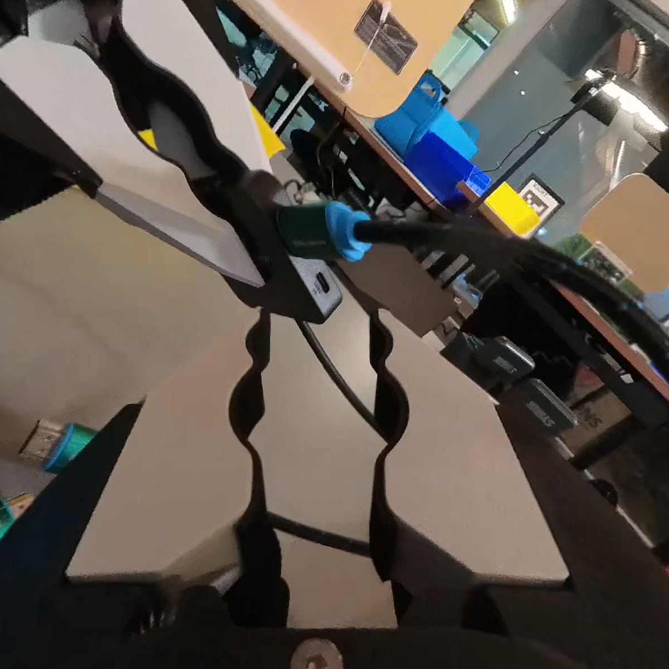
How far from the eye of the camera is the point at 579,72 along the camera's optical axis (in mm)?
3648

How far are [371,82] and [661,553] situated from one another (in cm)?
55.1

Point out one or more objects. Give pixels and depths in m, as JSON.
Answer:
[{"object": "switch", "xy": [295, 281], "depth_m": 0.164}]

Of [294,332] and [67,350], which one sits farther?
[294,332]

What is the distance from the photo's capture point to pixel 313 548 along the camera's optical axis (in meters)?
0.245

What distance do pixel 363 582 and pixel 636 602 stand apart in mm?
222

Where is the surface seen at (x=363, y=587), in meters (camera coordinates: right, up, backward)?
(0.015, -0.144, -0.249)

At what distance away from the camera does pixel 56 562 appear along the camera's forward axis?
0.062 metres

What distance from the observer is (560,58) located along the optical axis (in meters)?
3.604

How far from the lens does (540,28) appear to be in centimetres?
357.1

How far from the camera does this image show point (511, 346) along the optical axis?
55.1cm

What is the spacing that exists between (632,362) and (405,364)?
1643 mm

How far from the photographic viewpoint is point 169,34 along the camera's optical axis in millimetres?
152

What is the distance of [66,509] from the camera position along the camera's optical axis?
7.0 centimetres

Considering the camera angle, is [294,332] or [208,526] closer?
[208,526]

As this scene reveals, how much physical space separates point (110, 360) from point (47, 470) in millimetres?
80

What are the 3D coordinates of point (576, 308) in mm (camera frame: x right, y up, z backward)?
(844, 82, -1621)
